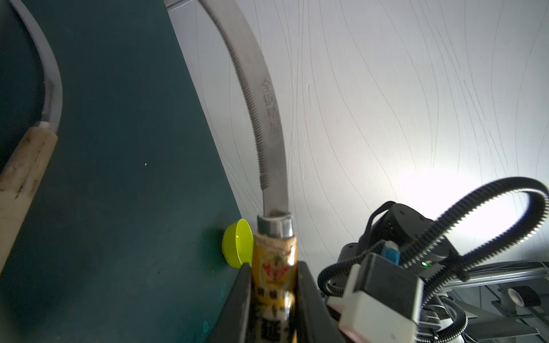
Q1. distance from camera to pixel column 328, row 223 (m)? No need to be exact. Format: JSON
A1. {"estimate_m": 0.65}

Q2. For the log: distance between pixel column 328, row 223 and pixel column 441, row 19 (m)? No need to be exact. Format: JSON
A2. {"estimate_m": 0.59}

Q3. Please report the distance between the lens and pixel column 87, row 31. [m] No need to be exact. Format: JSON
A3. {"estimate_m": 0.26}

